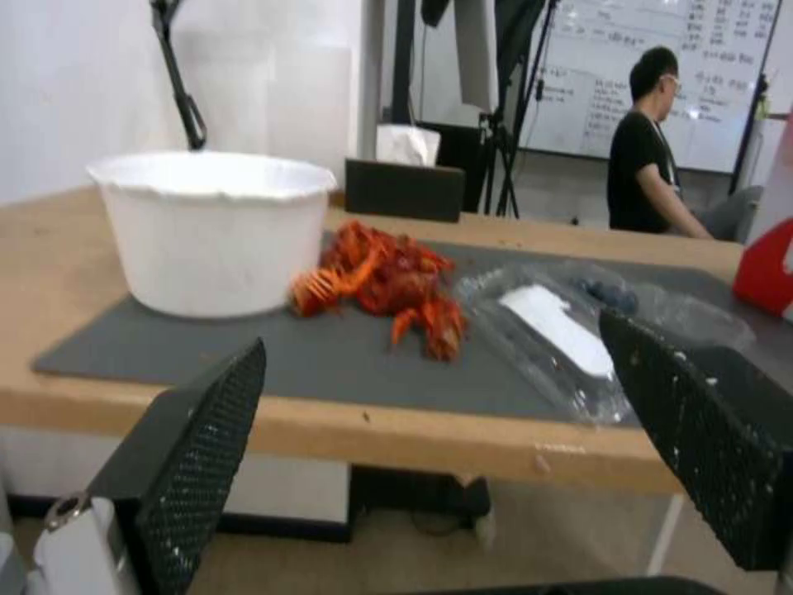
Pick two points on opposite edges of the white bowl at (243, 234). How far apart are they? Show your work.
Actual size ≈ 18.3 cm
Opposite edges: (113, 234), (321, 234)
Size in pixels = 321 − 113 = 208 px
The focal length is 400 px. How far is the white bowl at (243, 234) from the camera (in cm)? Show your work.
Depth = focal length × actual size ÷ size in pixels = 400 × 18.3 ÷ 208 = 35.2 cm
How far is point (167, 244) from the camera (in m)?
0.331
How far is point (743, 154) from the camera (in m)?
2.525
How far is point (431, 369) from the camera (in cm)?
33.0
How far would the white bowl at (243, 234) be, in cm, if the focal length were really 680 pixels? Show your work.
Depth = focal length × actual size ÷ size in pixels = 680 × 18.3 ÷ 208 = 59.8 cm
